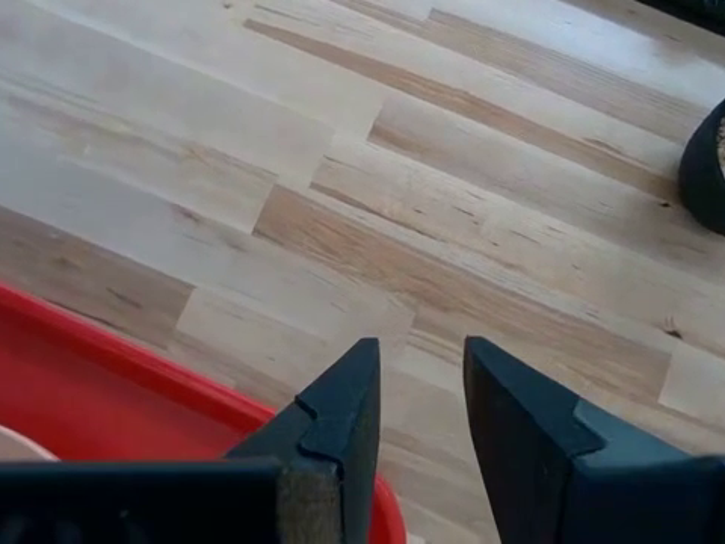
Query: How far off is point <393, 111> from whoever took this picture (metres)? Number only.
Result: 0.342
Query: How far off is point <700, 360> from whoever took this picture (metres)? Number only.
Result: 0.318
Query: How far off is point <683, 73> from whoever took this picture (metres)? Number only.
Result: 0.352
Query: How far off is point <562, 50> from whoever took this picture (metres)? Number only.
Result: 0.353
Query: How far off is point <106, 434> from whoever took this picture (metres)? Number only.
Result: 0.300
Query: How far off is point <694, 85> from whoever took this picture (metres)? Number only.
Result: 0.350
